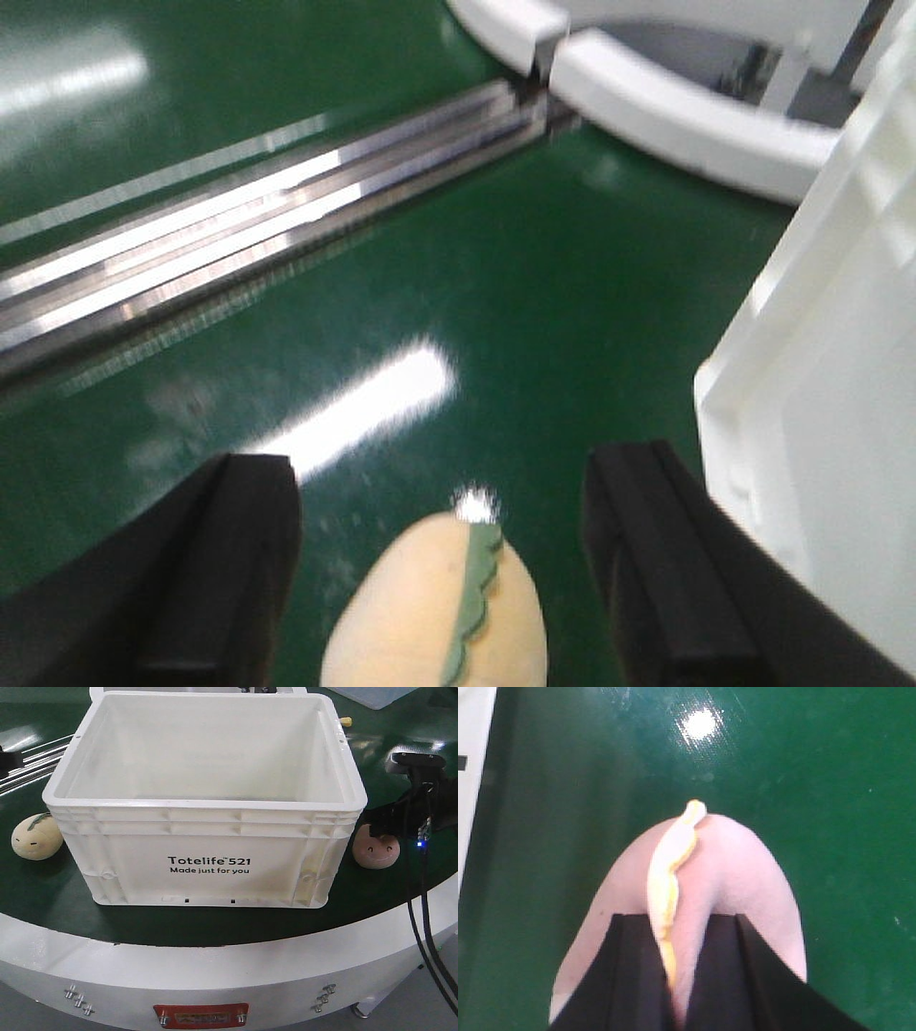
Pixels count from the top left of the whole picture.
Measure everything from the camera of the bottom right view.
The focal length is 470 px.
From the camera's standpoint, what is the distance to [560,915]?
0.204m

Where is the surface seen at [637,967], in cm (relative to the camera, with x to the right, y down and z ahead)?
(-0.9, 2.0, 9.1)

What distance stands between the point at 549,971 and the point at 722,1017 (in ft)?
0.459

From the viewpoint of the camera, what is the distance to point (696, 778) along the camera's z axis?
200 mm

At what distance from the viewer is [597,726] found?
0.685ft

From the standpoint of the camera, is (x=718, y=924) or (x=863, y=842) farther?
(x=863, y=842)

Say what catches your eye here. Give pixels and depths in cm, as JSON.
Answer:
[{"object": "pink toy", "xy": [755, 898], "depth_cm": 13.0}]

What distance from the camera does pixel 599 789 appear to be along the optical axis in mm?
206

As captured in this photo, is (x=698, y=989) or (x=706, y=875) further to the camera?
(x=706, y=875)

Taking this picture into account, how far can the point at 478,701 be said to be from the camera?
192mm

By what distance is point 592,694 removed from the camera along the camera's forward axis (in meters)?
0.210

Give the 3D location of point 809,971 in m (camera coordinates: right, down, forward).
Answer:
(0.047, 0.043, 0.188)

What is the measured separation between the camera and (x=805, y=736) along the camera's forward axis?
19.8 centimetres

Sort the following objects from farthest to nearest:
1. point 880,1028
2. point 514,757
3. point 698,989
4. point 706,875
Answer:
point 514,757
point 880,1028
point 706,875
point 698,989

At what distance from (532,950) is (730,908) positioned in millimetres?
118

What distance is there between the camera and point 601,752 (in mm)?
207

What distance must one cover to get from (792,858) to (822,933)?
31mm

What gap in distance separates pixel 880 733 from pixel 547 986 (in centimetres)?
17.6
